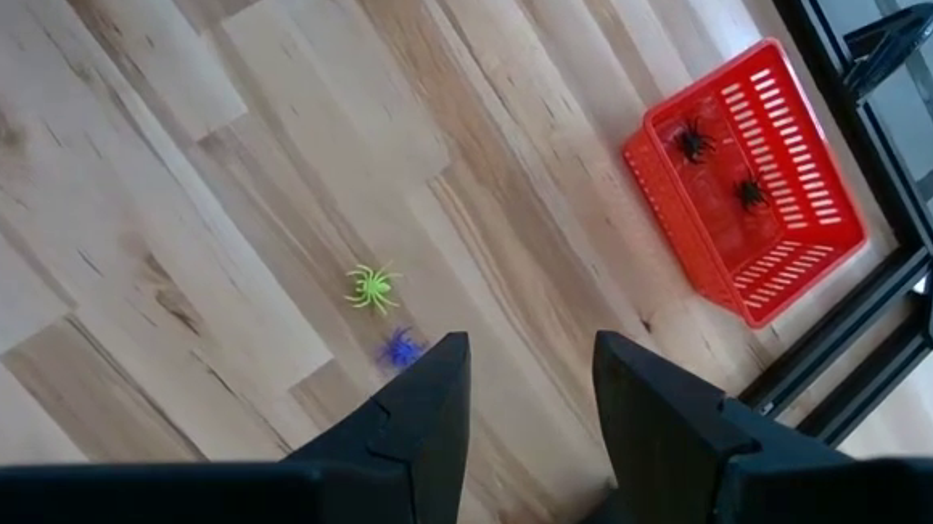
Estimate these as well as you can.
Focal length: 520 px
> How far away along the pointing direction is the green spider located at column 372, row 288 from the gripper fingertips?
Estimated 20 centimetres.
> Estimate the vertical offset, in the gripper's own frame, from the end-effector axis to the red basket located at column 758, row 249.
The up/down offset of the red basket located at column 758, row 249 from the tool axis, in the tool frame, is 7 centimetres down.
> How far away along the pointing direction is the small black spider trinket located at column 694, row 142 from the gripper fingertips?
Estimated 29 centimetres.
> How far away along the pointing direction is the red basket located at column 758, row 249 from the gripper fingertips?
Estimated 27 centimetres.
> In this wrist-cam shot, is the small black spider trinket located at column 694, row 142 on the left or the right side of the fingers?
I'm going with right.
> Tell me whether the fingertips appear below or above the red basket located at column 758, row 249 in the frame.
The fingertips appear below the red basket located at column 758, row 249 in the frame.
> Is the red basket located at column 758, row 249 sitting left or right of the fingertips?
Easy: right.
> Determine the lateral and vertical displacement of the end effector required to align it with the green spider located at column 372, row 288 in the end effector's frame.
It's 8 centimetres left and 7 centimetres down in the gripper's frame.
